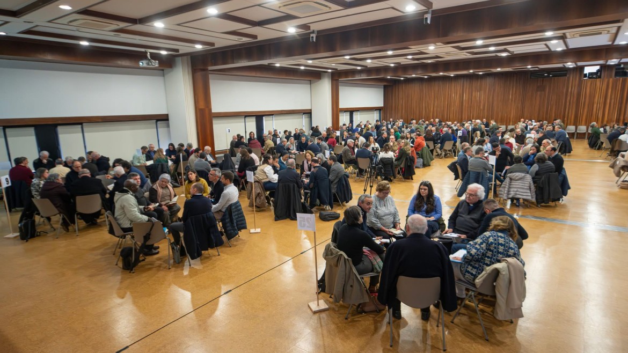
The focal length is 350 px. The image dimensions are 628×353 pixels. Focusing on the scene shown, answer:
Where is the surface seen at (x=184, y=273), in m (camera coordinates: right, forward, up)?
(-1.78, 4.80, -1.33)

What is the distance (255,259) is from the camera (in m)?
5.14

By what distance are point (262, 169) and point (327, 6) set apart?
3447mm

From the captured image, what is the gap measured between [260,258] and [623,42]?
12.1 metres

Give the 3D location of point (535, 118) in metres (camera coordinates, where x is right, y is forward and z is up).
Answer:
(12.37, 19.48, 3.25)

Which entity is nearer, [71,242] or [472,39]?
[71,242]

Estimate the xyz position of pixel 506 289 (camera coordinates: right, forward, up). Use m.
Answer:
(1.73, 3.13, -1.02)

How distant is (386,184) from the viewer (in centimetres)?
456

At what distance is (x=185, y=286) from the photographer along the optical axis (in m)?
4.42

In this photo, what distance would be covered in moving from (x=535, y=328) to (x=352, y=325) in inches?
69.7

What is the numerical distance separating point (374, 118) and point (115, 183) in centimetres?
2011

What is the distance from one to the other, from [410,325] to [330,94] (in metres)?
15.1

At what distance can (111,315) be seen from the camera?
12.6ft

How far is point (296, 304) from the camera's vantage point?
3943mm

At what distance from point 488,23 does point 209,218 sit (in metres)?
5.54

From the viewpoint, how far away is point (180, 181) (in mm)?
10227

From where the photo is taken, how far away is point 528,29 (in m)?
5.88

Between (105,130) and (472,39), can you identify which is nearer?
(472,39)

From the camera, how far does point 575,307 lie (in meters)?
3.71

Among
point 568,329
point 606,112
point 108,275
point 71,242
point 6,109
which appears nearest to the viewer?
point 568,329

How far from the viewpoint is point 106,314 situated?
3.87 meters

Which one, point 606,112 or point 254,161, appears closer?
point 254,161

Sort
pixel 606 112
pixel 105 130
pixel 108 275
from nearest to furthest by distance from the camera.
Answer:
1. pixel 108 275
2. pixel 105 130
3. pixel 606 112
